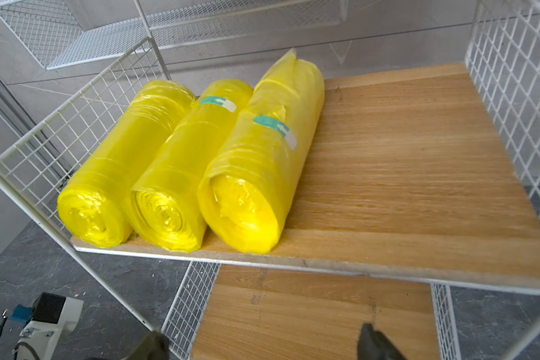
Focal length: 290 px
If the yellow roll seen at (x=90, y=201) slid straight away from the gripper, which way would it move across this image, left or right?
left
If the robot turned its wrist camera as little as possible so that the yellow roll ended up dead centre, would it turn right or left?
left
